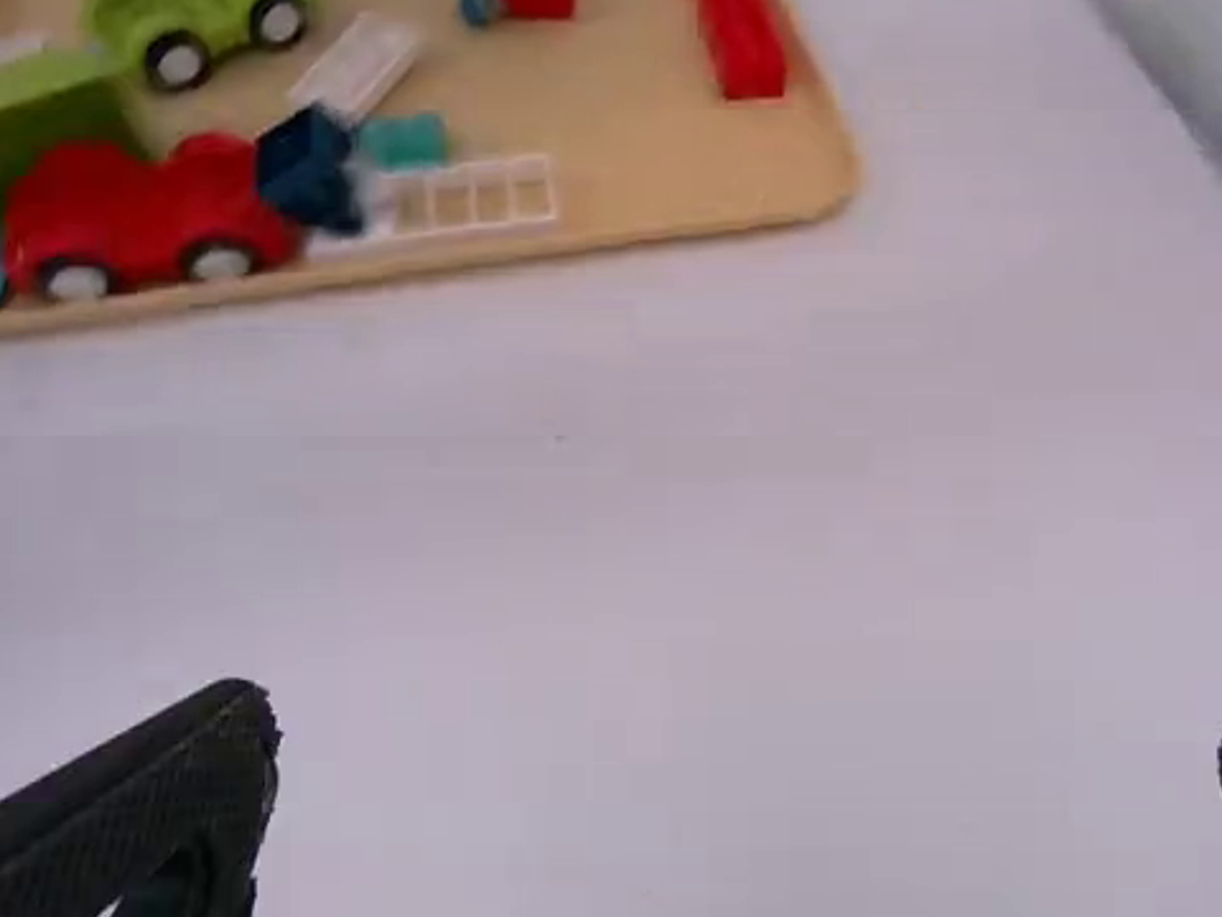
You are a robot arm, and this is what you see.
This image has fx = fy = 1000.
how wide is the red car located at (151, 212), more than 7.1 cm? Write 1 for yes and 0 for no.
0
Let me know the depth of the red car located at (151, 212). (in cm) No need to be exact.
Maybe 36 cm.
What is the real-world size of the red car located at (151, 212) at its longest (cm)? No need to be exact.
About 10 cm, I think.
